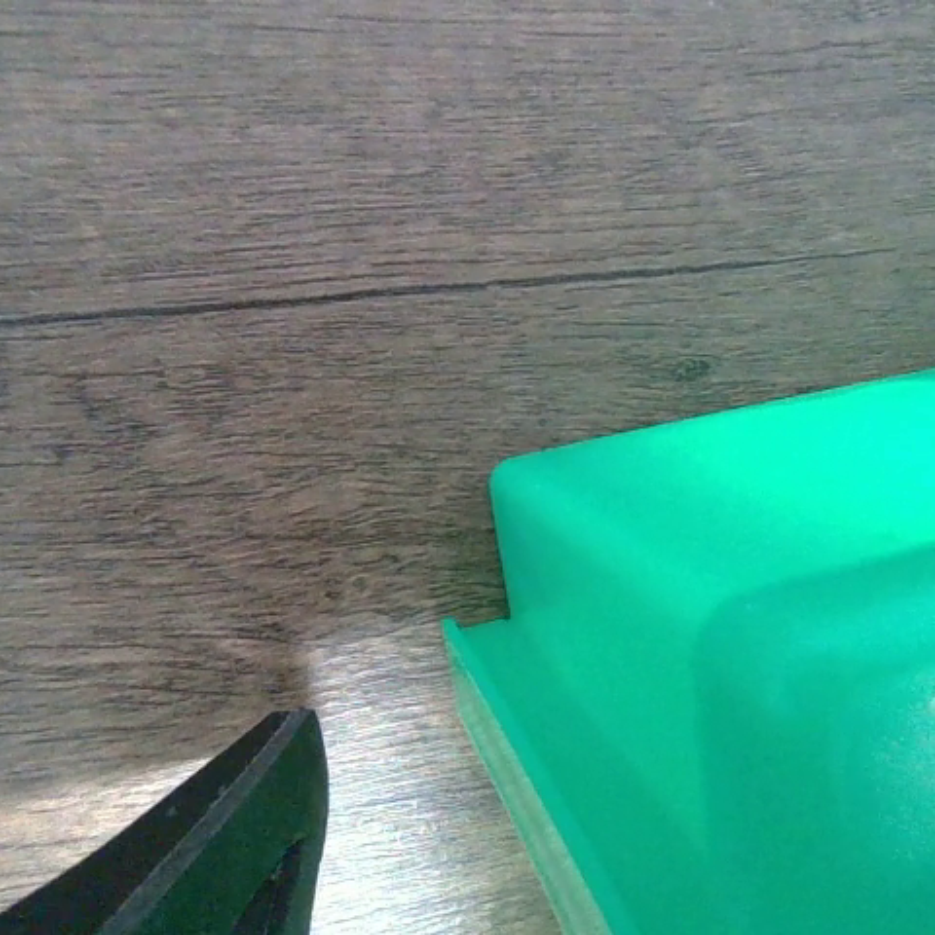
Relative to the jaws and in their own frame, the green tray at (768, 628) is 0.7 inches right, 1.6 inches up and 1.1 inches back.
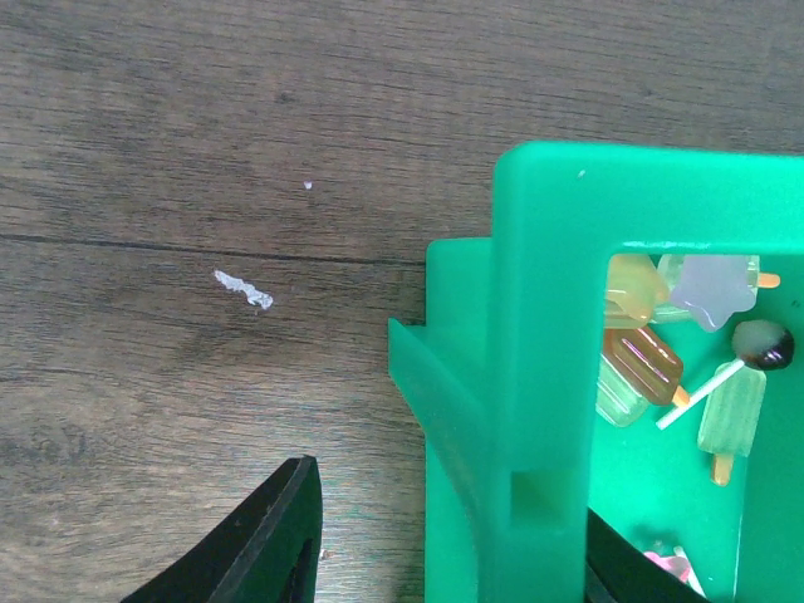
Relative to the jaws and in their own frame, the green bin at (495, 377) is 0.3 inches right, 1.7 inches up and 1.1 inches back.
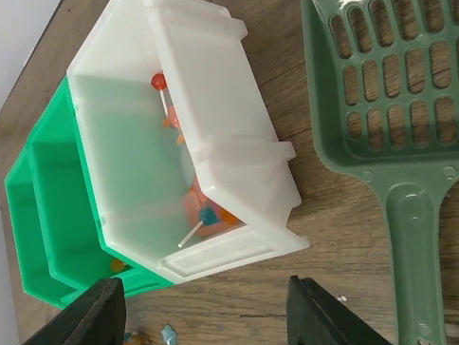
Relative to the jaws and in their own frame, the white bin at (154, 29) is 1.1 inches left, 2.1 inches up and 5.6 inches forward.
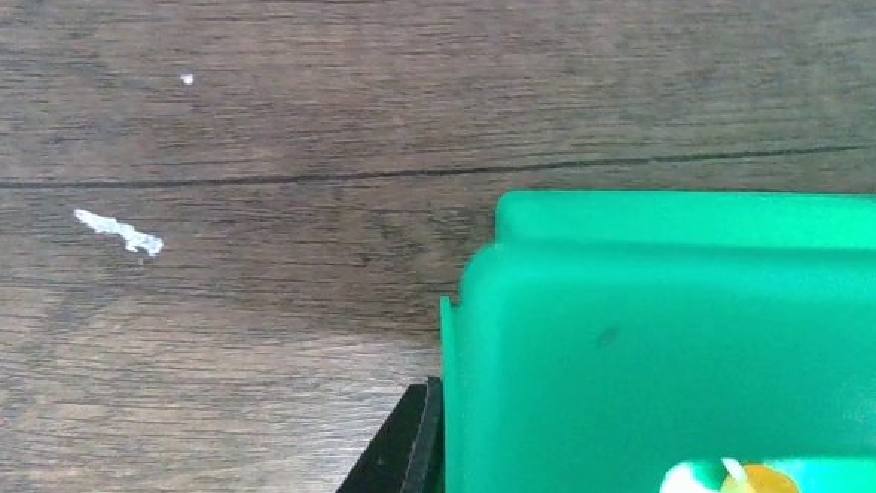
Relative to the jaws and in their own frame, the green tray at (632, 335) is 0.5 inches right, 1.6 inches up and 1.2 inches back.
